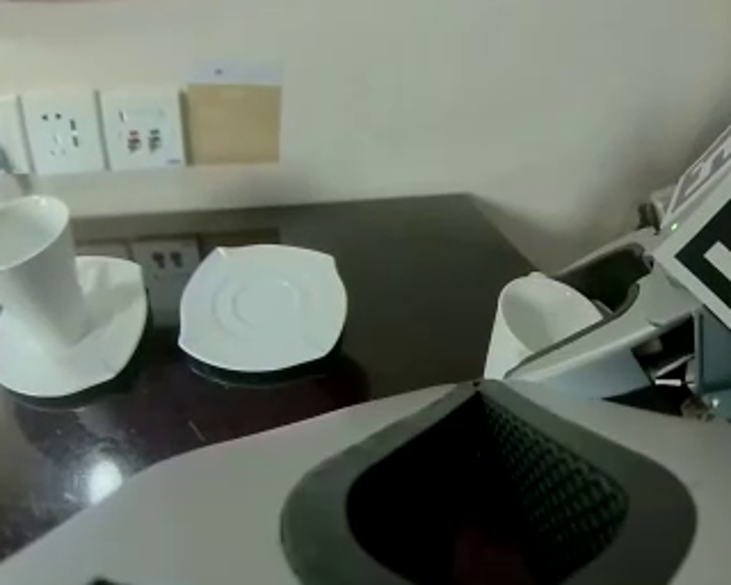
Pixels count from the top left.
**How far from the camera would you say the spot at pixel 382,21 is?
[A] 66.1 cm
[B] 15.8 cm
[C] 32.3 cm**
[C]

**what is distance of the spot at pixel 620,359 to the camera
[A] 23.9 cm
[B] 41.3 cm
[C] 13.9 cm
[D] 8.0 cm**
[C]

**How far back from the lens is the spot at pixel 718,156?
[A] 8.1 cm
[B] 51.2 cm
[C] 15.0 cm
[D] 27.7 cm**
[A]

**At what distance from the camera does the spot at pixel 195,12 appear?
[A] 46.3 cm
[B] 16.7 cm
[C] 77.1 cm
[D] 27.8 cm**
[D]

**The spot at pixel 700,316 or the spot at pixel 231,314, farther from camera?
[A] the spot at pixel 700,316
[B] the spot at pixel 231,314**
[B]

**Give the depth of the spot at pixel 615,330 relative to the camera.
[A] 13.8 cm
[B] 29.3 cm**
[A]

